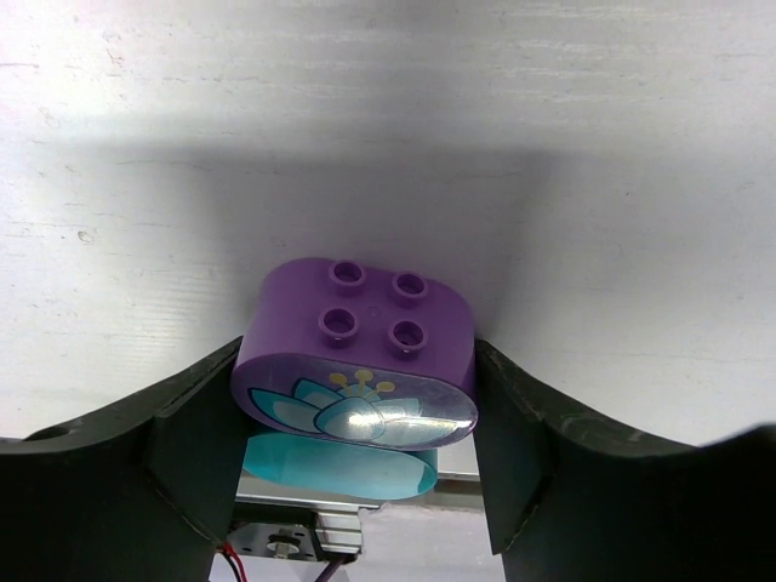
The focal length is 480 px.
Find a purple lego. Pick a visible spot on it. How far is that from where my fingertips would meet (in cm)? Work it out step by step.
Where the fingertips would meet: pixel (361, 349), depth: about 14.9 cm
Purple lego: pixel (357, 352), depth: about 10.7 cm
Ahead = object depth - fingertip depth = 10.7 - 14.9 = -4.2 cm
Right of the fingertips: about 0.0 cm
Down from the fingertips: about -0.4 cm
Distance = sqrt(ahead^2 + right^2 + down^2) = sqrt((-4.2)^2 + 0.0^2 + (-0.4)^2) = 4.2 cm
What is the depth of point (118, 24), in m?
0.089
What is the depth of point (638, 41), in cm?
8.3
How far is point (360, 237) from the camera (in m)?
0.122
